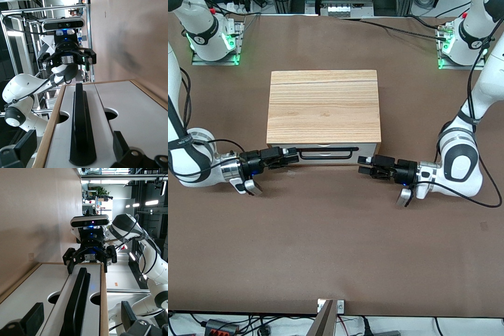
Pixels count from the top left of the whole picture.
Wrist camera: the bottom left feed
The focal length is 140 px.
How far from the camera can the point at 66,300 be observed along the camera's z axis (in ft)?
0.839

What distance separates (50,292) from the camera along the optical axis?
0.284 metres

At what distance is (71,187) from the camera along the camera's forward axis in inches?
35.81

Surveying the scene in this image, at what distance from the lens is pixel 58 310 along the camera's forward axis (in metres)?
0.233

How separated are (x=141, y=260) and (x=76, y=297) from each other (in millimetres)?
502

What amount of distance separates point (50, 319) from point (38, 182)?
39.9 centimetres

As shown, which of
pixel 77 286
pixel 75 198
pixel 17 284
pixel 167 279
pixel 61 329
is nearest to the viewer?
pixel 61 329

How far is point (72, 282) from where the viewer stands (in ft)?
1.032

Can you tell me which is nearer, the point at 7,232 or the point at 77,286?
the point at 77,286

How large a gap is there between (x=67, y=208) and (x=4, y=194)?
0.533 metres

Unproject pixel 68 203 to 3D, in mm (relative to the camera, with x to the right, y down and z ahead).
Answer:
(-93, -290, 824)

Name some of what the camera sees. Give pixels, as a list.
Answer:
- handle (78, 301)

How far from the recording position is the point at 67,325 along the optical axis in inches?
6.83

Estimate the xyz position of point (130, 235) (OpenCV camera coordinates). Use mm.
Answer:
(183, -64, 520)

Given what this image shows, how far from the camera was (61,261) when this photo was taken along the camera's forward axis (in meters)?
0.689

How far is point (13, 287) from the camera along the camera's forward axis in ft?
1.002

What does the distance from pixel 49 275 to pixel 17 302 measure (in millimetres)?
103

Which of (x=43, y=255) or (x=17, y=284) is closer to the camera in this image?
(x=17, y=284)
